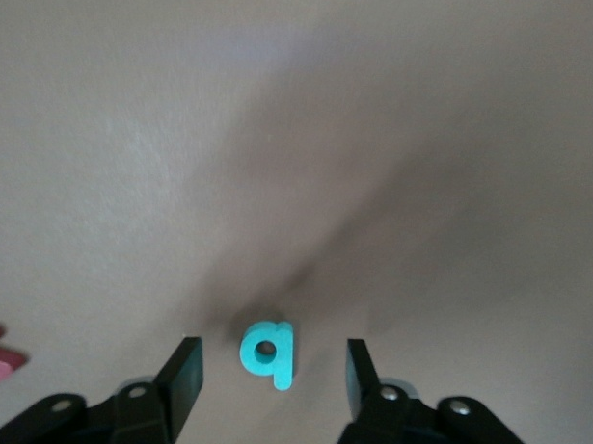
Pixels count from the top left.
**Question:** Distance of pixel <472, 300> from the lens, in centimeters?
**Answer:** roughly 18.1 centimeters

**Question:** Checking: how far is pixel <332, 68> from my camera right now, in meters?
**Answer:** roughly 0.159 meters

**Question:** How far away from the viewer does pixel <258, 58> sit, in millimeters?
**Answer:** roughly 156 millimeters

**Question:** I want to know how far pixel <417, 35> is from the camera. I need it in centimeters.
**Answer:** roughly 15.8 centimeters

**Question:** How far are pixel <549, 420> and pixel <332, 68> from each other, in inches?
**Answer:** roughly 8.3 inches

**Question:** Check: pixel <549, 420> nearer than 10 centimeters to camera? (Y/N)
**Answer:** N

